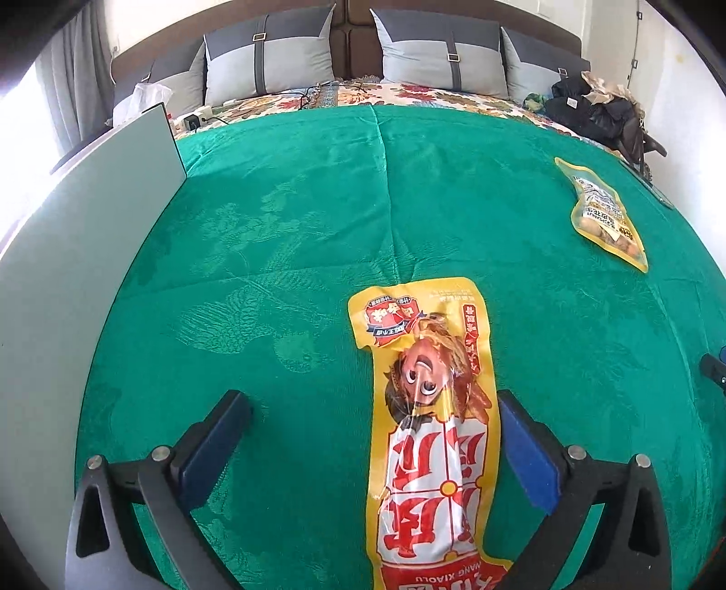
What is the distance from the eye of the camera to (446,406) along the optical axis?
8.9cm

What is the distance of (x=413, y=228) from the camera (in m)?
0.175

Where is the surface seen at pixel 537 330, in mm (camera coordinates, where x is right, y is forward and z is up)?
(92, 130, -9)

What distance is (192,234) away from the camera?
180mm

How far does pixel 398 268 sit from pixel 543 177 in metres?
0.232

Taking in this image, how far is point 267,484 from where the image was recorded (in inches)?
3.61

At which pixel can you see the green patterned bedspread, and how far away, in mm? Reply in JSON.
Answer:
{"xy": [294, 218], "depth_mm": 183}

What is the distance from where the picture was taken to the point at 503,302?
14.0 cm

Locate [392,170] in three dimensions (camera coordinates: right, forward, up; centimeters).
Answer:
(2.3, 22.2, 12.4)

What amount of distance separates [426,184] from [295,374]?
0.179m

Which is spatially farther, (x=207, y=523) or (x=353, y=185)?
(x=353, y=185)

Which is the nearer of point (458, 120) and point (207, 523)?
point (207, 523)

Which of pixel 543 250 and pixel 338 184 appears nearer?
pixel 543 250

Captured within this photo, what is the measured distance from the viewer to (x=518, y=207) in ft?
0.643

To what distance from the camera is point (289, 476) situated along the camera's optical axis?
0.094m

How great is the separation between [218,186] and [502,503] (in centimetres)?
31.1

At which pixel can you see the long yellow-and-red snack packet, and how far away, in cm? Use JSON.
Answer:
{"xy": [433, 436], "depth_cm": 8.5}

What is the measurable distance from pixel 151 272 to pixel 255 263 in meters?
0.090

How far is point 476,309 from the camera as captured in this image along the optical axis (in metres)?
0.122
